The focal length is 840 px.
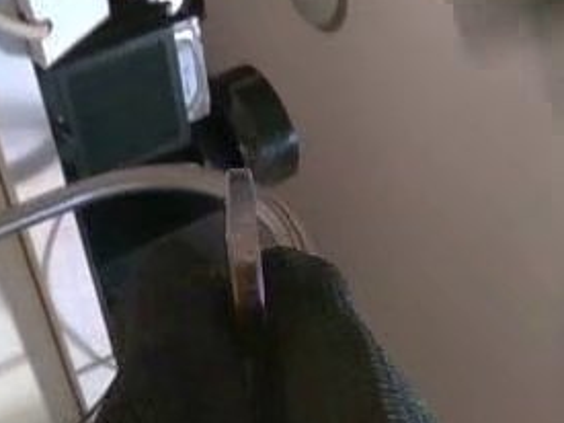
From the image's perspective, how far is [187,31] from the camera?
696 mm

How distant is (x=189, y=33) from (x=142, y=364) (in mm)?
655

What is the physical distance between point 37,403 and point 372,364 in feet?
2.175

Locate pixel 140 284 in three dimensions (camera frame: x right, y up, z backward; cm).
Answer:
(-1.5, -0.8, -8.7)

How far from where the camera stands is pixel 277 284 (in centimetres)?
8.7

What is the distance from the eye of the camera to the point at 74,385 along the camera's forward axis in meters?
0.667

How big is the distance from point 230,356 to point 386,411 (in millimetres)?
15

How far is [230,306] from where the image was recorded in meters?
0.085

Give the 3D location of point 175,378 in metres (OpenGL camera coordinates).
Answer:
(-0.009, -0.014, -0.069)

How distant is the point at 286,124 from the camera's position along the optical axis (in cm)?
85.2

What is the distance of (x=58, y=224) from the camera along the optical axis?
1.821 feet

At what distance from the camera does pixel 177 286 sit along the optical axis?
84mm

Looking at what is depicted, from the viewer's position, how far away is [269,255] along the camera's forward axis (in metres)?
0.092

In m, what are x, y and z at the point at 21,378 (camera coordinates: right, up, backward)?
(-0.216, -0.139, -0.657)

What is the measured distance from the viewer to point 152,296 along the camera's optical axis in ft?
0.272

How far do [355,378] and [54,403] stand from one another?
0.672m
